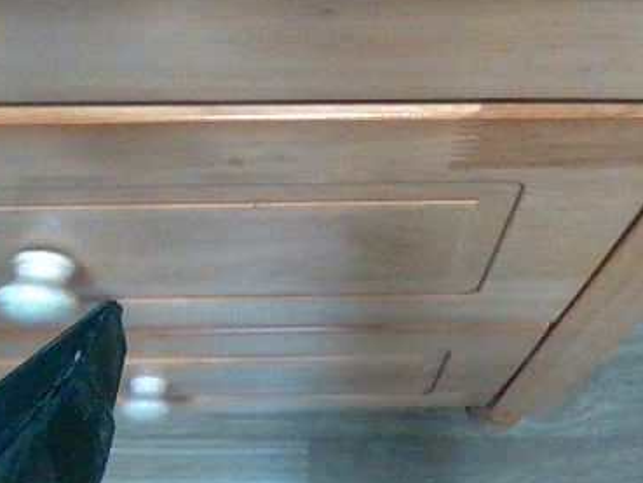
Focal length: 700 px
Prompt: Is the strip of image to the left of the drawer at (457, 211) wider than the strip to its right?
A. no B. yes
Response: B.

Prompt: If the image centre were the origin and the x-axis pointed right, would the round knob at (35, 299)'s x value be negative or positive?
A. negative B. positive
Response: A.

